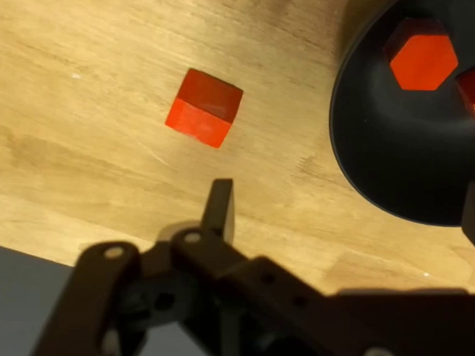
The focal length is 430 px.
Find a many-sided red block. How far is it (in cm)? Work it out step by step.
Position in the image: (419, 49)
Edge pixels: (406, 19), (435, 89)
Size in pixels = √((435 - 406)² + (89 - 19)²) = 76 px
Real size ≈ 4.5 cm
Distance from the camera = focal length · real size / size in pixels = 430 · 4.5 / 76 = 25.5 cm
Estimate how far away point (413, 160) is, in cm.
30.5
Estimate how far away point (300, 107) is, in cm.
30.8
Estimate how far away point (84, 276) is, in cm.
9.7
